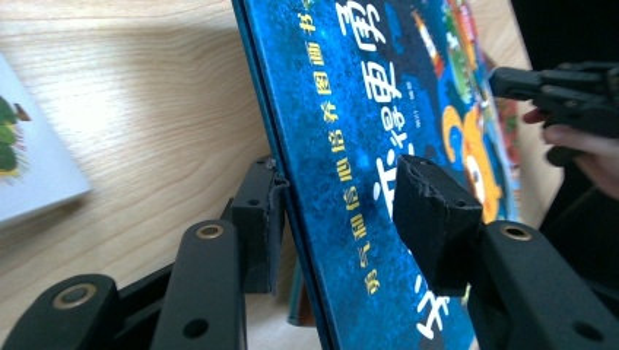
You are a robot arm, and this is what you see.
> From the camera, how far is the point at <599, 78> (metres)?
0.283 metres.
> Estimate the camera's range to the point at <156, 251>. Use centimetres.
The camera is 14.2 centimetres from the point at <156, 251>.
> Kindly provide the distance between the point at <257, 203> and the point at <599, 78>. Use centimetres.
Roughly 35.4 centimetres.
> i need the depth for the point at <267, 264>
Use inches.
About 3.1 inches.
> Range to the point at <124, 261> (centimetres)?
13.5 centimetres from the camera.
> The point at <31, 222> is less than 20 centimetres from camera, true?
Yes.
